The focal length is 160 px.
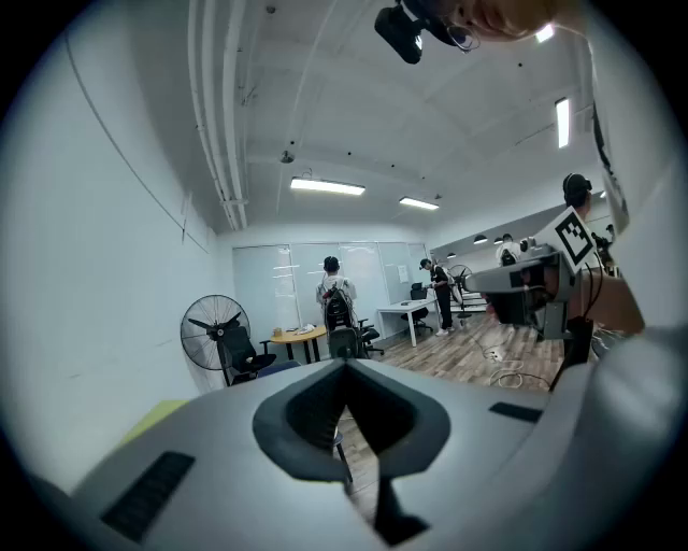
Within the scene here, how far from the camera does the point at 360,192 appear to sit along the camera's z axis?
8.552ft

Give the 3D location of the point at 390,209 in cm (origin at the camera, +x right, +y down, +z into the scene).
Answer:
(145.7, -202.4, 451.5)

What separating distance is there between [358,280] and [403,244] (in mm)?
1949

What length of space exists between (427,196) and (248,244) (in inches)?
184.92

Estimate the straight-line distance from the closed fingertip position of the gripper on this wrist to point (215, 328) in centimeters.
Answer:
190.7

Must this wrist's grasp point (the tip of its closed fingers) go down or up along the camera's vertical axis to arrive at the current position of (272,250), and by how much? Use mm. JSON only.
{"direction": "up", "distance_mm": 587}

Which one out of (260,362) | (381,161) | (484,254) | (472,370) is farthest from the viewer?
(484,254)

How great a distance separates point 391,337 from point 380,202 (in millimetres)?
3654

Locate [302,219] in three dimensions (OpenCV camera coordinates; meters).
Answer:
(-0.860, -1.276, 3.387)

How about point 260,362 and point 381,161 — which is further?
point 381,161

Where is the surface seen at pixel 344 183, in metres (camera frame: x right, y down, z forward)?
(0.042, -1.471, 2.337)

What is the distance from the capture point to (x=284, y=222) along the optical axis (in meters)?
3.214

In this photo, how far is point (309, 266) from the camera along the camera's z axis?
129.54 inches

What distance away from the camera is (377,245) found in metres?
4.122

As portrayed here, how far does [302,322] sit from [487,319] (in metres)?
4.262

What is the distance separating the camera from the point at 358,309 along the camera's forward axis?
3.585m

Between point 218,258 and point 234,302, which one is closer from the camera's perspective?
point 234,302

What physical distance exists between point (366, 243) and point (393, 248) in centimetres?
92.9

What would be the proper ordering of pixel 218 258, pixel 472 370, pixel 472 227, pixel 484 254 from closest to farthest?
pixel 472 370, pixel 218 258, pixel 472 227, pixel 484 254

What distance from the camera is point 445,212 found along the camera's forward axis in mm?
4345

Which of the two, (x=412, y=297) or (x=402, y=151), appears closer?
(x=402, y=151)

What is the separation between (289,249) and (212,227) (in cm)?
152.1

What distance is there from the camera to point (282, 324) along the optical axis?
2900 mm

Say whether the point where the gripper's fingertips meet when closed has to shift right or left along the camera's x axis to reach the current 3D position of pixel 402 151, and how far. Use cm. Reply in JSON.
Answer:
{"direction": "right", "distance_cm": 125.1}

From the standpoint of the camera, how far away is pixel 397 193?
3.848m

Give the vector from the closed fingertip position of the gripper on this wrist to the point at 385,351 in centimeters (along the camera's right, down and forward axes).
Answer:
(84.1, 139.8, 283.6)

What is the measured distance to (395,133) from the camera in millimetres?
2329
